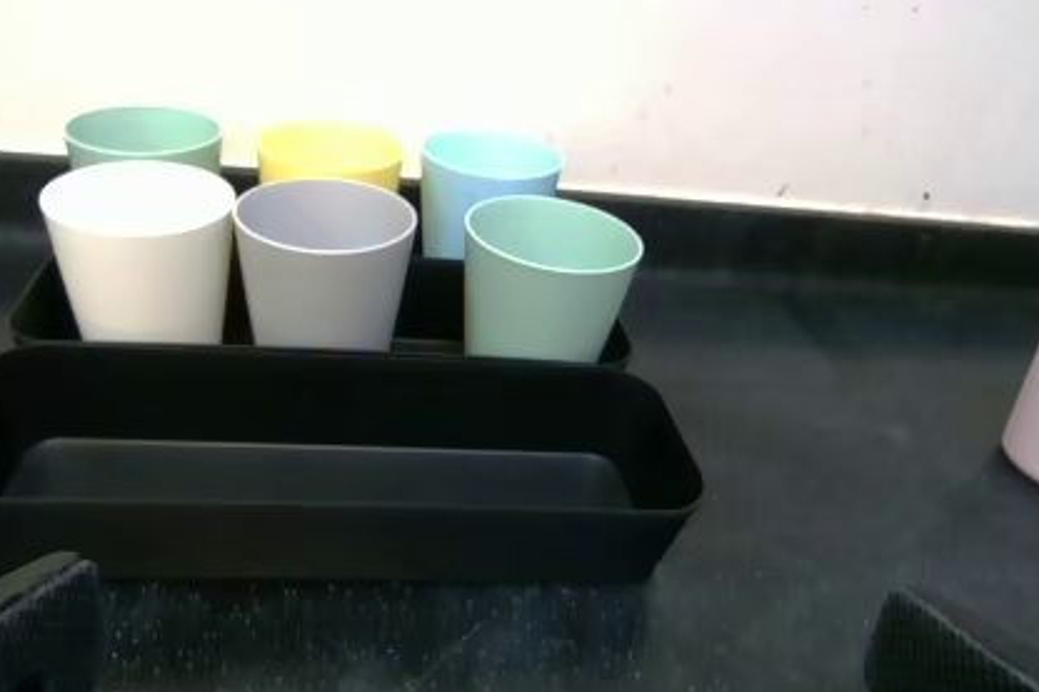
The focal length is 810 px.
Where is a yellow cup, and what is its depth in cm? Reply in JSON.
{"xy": [303, 148], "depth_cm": 45.6}
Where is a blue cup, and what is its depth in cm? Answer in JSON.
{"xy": [465, 178], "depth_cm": 42.4}
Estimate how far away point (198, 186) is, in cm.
37.0
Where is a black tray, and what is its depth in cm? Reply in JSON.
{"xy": [181, 460], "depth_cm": 33.2}
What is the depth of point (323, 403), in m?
0.335
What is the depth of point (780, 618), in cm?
30.1
